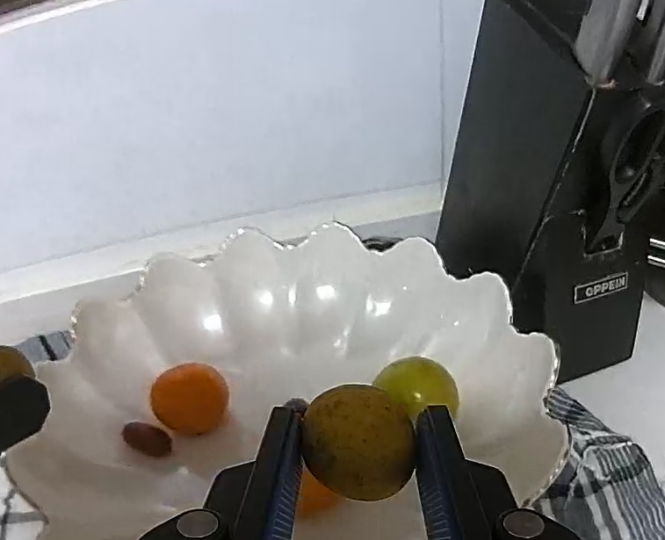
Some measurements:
sensor-to-point [133, 473] distance (millimeters):
279
measured depth of point [442, 529] (millimeters):
84
point [498, 157] distance from lens (millimeters):
301
estimated 3D distance, point [442, 529] to point [64, 265] (millimeters):
396
further back: point [330, 375] or point [64, 265]:
point [64, 265]
distance from camera to point [622, 126] (millimeters):
202
camera-to-point [138, 290] distance (millimeters):
344
point [138, 290] to point [498, 157] straight line (millimeters):
242
